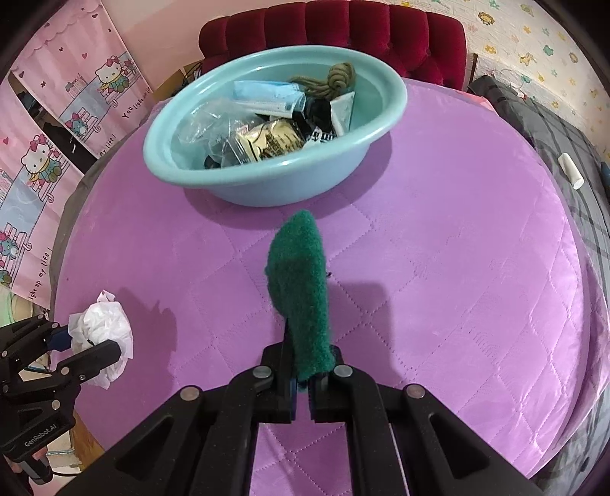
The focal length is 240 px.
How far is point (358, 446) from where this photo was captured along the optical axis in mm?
46

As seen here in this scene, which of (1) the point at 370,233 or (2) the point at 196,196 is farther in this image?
(2) the point at 196,196

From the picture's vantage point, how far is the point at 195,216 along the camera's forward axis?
248 mm

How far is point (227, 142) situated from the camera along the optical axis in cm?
19.7

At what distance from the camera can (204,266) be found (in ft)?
0.732

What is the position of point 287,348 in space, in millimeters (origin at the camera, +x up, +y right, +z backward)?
(-35, -6, -94)

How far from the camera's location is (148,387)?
185mm

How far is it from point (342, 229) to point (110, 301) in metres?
0.213

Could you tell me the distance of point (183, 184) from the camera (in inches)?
5.57

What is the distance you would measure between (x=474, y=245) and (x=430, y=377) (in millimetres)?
128

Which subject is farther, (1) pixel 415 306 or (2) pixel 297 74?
(2) pixel 297 74

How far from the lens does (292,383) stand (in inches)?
3.11

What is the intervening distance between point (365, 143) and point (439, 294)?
0.439 feet

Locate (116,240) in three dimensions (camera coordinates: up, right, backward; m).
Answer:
(0.035, -0.266, -0.259)

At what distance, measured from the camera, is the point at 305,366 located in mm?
82

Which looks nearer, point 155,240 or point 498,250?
point 498,250

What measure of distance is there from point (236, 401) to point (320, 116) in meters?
0.237

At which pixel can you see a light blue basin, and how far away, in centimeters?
[275,126], 21.1 centimeters

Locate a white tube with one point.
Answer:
[571,171]
